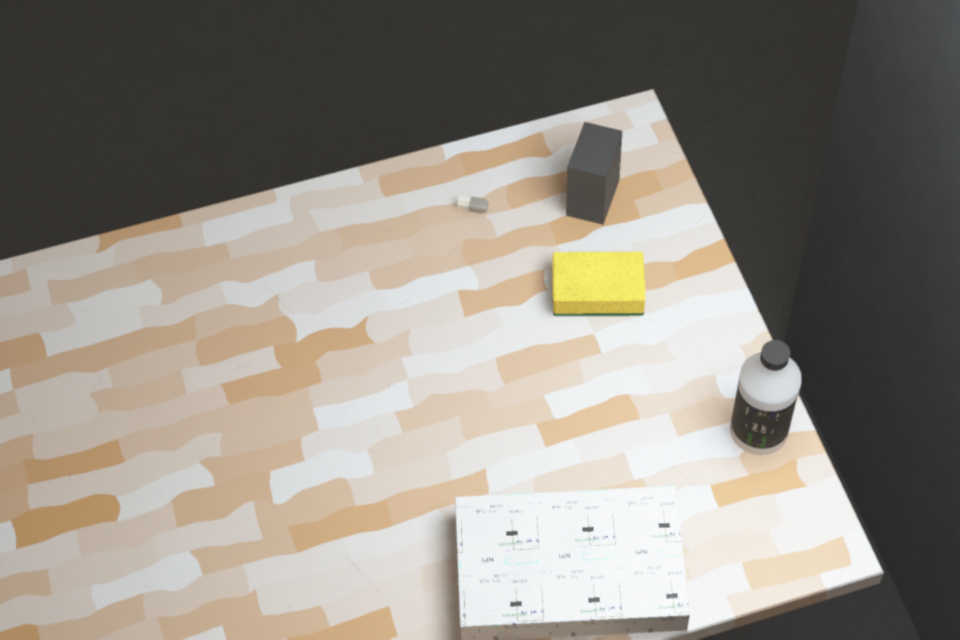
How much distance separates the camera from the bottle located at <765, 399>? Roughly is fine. Around 1.9 metres.
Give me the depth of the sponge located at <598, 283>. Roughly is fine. Around 2.1 metres.
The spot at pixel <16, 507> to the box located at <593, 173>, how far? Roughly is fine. Around 0.8 metres.
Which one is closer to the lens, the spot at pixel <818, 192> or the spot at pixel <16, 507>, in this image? The spot at pixel <16, 507>.
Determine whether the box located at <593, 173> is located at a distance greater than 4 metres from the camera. No.
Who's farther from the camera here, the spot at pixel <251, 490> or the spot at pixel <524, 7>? The spot at pixel <524, 7>.
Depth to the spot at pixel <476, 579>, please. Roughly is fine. Around 1.9 metres.
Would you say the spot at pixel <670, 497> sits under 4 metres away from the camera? Yes.
